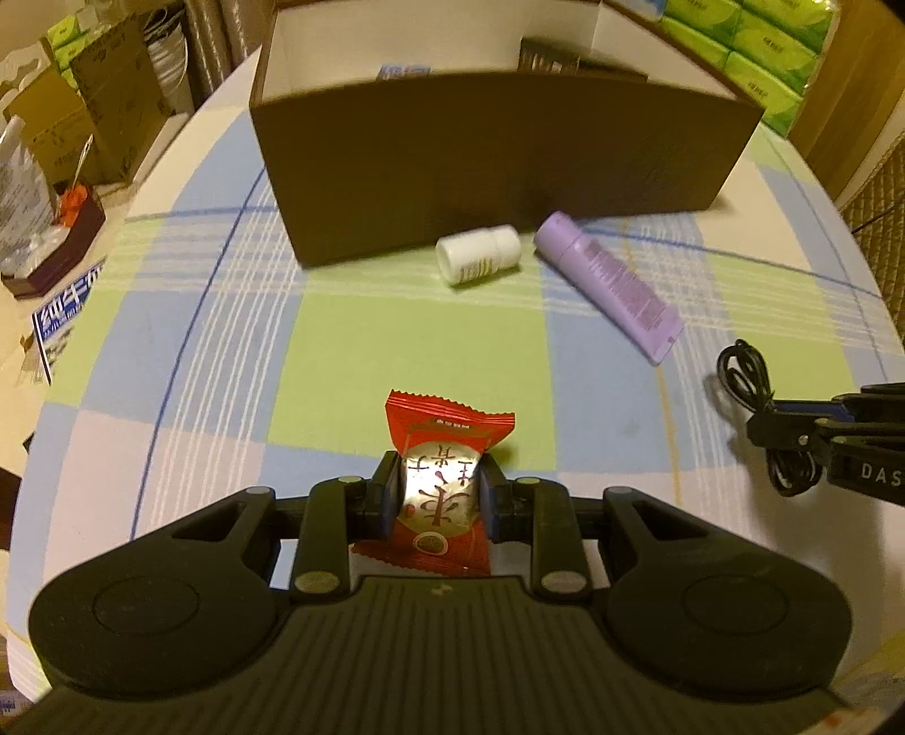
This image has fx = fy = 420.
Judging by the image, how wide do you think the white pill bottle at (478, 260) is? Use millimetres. 29mm
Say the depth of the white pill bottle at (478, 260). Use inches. 9.2in
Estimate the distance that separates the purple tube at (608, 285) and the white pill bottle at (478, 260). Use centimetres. 7.9cm
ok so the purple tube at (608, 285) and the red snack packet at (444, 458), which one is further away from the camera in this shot the purple tube
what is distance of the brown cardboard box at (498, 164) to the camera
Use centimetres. 21.5cm
